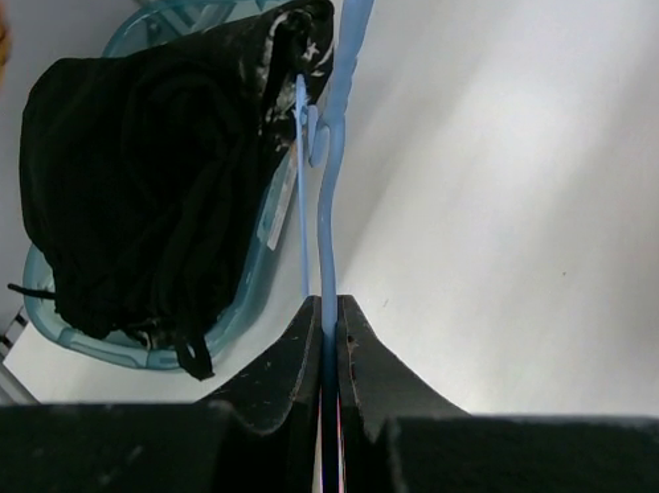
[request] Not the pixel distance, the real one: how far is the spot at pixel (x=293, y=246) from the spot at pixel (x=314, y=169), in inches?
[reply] About 3.2 in.
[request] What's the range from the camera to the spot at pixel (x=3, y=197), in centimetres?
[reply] The camera is 57.0 cm from the spot at pixel (x=3, y=197).
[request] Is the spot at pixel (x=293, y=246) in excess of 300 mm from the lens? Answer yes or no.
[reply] Yes.
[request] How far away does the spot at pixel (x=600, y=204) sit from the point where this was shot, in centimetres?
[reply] Looks like 40.9 cm.
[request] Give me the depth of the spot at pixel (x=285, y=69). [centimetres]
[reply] It's 41.4 cm away.
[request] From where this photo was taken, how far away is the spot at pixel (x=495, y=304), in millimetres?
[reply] Looks like 415 mm.
